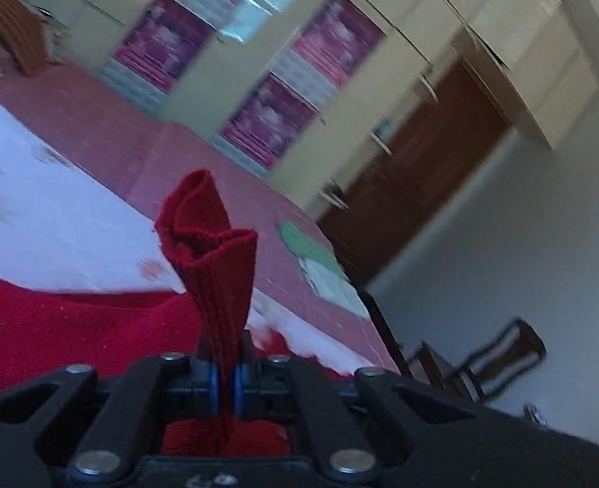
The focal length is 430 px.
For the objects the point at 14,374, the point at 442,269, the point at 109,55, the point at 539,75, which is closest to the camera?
the point at 14,374

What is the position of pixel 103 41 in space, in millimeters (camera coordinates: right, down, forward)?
(-1030, -1108, 1977)

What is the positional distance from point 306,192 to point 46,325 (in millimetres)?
2512

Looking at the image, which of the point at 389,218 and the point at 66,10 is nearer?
the point at 66,10

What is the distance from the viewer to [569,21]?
2.396 metres

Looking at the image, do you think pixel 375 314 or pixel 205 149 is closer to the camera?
pixel 205 149

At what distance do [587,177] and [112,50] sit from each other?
10.284ft

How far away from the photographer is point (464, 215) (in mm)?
3354

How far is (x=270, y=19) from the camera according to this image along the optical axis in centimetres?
211.9

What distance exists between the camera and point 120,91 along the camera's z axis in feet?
6.971

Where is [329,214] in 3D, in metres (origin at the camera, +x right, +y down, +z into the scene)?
(0.224, -0.214, 3.207)

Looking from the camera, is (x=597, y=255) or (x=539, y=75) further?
(x=539, y=75)

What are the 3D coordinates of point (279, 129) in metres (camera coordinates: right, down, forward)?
(-0.106, -0.660, 2.428)

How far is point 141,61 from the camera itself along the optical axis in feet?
6.823

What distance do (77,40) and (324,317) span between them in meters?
1.959

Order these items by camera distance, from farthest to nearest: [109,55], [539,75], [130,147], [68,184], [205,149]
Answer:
[539,75]
[109,55]
[205,149]
[130,147]
[68,184]

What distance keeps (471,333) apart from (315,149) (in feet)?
5.252

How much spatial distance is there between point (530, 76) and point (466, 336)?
6.022ft

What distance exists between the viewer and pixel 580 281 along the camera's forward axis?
221.8 centimetres

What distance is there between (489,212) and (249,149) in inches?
76.80

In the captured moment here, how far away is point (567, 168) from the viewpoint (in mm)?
2698

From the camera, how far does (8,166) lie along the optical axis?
28.3 cm

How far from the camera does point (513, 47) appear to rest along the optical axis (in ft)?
7.931
